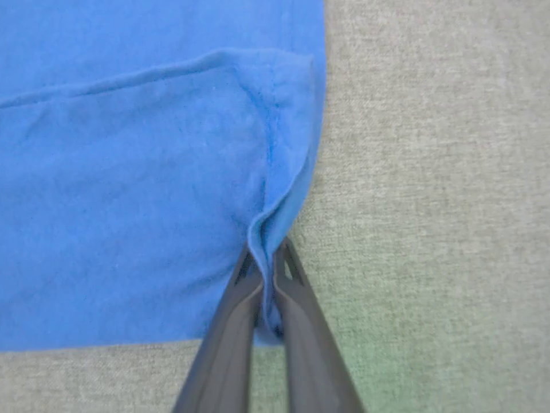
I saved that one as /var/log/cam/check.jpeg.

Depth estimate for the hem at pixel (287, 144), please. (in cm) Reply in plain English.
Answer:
9.9 centimetres from the camera.
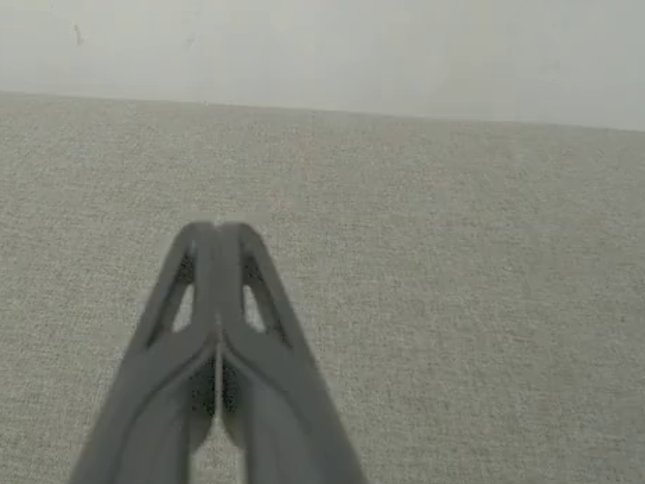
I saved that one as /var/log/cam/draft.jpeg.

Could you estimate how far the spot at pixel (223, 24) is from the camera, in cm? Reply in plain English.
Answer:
Close to 61.8 centimetres.
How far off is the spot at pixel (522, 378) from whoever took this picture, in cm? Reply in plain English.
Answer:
The spot at pixel (522, 378) sits about 29.1 centimetres away.
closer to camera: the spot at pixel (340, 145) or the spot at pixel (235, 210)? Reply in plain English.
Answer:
The spot at pixel (235, 210) is closer to the camera.
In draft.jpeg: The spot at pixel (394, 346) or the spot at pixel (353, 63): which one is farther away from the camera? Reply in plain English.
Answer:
The spot at pixel (353, 63), by depth.
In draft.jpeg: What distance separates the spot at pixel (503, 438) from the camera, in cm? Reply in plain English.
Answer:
I'd say 26.7 centimetres.
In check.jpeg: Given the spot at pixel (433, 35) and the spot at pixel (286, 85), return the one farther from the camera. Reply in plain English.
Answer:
The spot at pixel (433, 35) is more distant.
